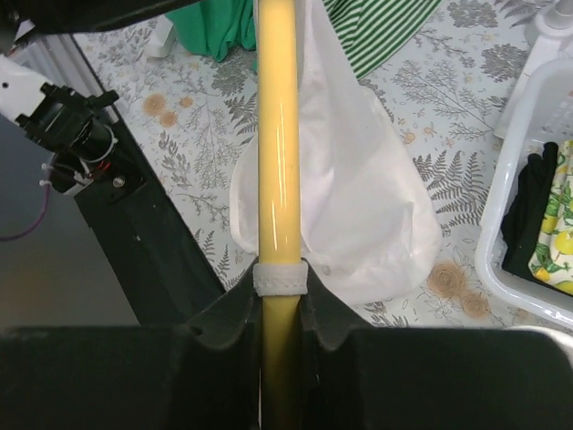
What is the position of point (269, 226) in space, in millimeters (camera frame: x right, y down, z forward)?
(-5, 3, 96)

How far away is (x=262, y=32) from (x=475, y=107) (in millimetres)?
471

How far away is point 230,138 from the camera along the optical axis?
536mm

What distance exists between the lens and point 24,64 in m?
0.66

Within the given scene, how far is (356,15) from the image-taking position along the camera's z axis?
0.49 m

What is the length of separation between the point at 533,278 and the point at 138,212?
51.9 centimetres

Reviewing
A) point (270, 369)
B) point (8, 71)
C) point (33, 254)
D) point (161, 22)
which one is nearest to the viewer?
point (270, 369)

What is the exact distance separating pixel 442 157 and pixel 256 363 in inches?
17.99

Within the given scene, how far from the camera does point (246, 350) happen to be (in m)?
0.07

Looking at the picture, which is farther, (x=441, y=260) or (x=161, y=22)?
(x=161, y=22)

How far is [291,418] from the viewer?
97 mm

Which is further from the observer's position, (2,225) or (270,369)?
(2,225)

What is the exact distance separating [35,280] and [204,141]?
1.080 feet

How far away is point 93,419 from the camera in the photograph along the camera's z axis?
29mm

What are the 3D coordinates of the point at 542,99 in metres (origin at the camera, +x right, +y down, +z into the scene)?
(0.282, -0.127, 0.392)

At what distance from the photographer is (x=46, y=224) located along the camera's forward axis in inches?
21.84

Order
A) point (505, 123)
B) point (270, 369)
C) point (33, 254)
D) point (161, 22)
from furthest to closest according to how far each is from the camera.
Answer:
1. point (161, 22)
2. point (33, 254)
3. point (505, 123)
4. point (270, 369)

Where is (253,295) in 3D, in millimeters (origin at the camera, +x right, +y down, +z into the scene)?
(-9, 22, 99)

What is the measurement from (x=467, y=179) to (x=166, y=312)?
1.429ft

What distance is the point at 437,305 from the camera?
0.43m

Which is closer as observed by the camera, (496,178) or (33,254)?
(496,178)

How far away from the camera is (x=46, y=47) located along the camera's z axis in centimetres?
65.9

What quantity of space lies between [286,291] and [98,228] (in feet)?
1.72
